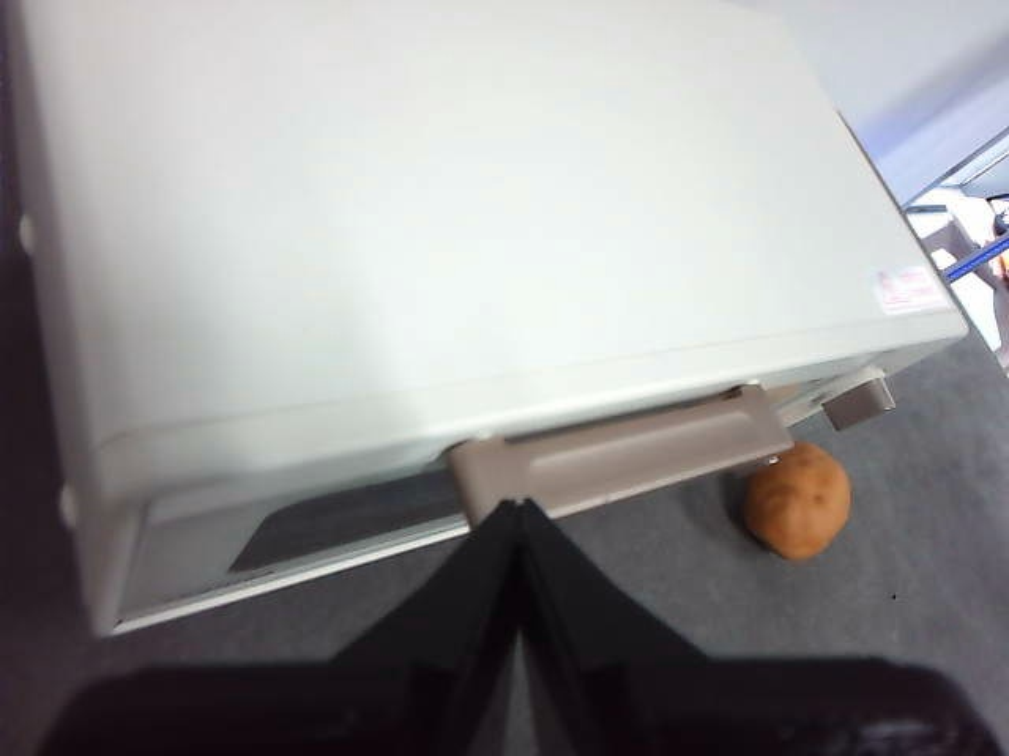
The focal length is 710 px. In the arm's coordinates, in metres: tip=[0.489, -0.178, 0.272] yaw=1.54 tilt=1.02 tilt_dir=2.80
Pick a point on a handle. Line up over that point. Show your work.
Handle: pixel (623, 454)
Spot straight below the gripper: (430, 617)
Offset right in the picture ≈ 0.065 m
Offset up in the picture ≈ 0.060 m
Picture right, in the arm's axes = (cos(yaw), sin(yaw)) = (cos(1.54), sin(1.54)) = (0.031, 1.000)
Picture up, in the arm's axes = (-sin(yaw), cos(yaw)) = (-1.000, 0.031)
Move = offset right * picture right + offset up * picture up = 0.065 * (0.031, 1.000) + 0.060 * (-1.000, 0.031) = (-0.058, 0.067) m
New position = tip + move = (0.489, -0.178) + (-0.058, 0.067) = (0.431, -0.111) m
Length of the move = sqrt((-0.058)^2 + 0.067^2) = 0.089 m
Lined up to begin with (within 0.02 m)? 0.089 >= 0.02, so no
